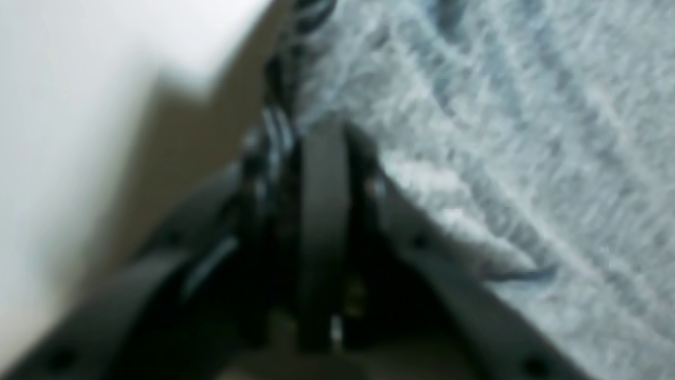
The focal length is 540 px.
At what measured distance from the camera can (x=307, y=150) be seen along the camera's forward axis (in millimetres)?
105

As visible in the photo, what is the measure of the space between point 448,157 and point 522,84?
0.04 meters

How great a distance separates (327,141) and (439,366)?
0.05 m

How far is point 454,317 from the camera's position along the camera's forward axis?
0.233 ft

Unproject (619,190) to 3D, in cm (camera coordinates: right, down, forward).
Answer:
(10.7, 0.0, 21.7)

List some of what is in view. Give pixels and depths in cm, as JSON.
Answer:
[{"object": "t-shirt", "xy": [646, 176], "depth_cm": 22.3}]

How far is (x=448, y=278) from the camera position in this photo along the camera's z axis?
7.9 centimetres

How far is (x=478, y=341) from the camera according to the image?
68 millimetres

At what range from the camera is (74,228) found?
147mm

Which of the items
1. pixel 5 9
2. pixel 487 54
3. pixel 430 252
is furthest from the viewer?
pixel 487 54

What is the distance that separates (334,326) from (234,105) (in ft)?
0.28

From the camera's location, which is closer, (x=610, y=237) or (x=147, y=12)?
(x=147, y=12)

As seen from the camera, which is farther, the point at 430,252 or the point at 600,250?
the point at 600,250

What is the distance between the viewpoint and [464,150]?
0.19 metres

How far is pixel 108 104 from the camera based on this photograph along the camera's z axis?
149mm

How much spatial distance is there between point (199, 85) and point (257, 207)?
77 mm

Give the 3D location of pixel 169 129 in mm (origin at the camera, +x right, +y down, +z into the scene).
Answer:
(-49, -18, 156)

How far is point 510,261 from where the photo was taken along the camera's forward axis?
0.647 feet
